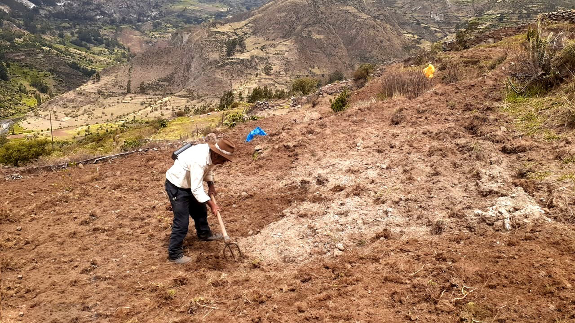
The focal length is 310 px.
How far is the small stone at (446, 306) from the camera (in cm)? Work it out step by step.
Edge pixels: (436, 304), (455, 309)
Real span: about 15.3 cm
Span in pixels = sqrt((455 - 436)^2 + (309 - 304)^2) = 20 px
Depth = focal length * real span / span in pixels = 310 * 15.3 / 20 = 237.2 cm
